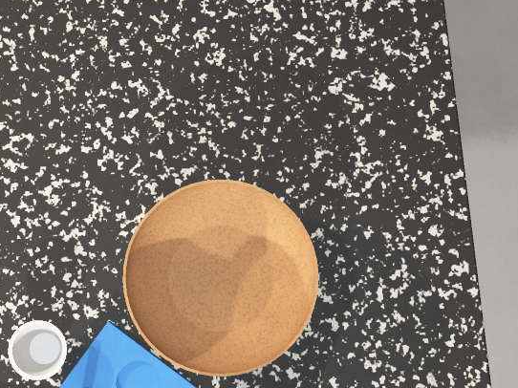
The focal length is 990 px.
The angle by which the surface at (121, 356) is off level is 0 degrees.
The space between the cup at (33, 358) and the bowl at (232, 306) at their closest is 0.07 m.
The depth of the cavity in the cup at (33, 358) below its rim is 0.04 m.
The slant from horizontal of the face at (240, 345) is 43 degrees.
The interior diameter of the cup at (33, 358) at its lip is 0.05 m.
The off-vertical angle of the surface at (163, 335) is 36 degrees.
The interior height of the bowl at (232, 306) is 0.05 m.
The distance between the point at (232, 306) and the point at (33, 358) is 0.20 m.
